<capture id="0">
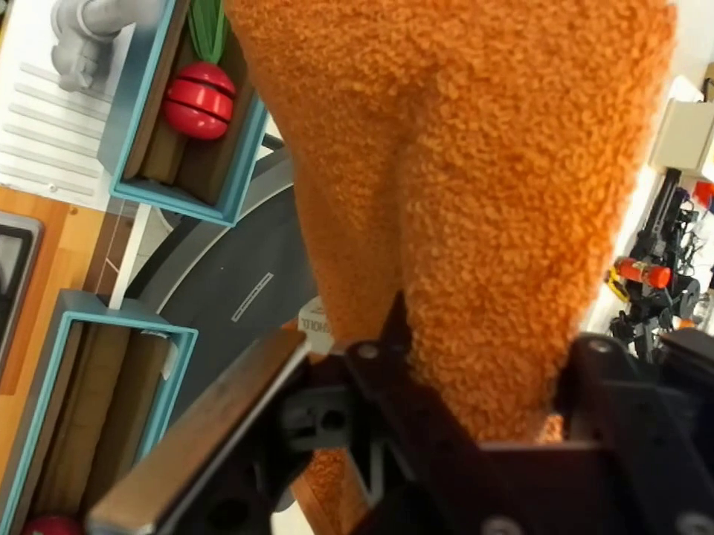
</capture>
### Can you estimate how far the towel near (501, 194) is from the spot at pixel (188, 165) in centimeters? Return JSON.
{"estimate_cm": 40.0}

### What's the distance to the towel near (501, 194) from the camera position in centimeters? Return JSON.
{"estimate_cm": 11.4}

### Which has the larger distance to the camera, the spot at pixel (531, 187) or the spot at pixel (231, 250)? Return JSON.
{"estimate": "spot at pixel (231, 250)"}

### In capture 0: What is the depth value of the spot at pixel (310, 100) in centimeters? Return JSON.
{"estimate_cm": 13.2}

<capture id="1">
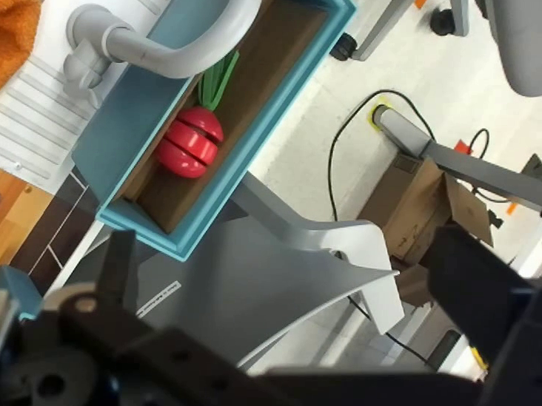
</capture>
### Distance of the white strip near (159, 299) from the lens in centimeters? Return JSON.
{"estimate_cm": 61.6}

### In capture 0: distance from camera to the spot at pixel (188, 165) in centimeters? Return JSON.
{"estimate_cm": 46.9}

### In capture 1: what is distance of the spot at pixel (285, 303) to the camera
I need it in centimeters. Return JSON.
{"estimate_cm": 60.1}

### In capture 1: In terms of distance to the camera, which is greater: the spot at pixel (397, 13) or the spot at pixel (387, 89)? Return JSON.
{"estimate": "spot at pixel (387, 89)"}

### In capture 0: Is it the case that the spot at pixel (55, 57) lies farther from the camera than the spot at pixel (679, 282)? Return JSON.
{"estimate": false}

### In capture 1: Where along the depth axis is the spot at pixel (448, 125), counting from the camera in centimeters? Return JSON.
{"estimate_cm": 173.6}

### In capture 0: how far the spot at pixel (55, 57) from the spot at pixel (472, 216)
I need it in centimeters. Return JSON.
{"estimate_cm": 45.9}

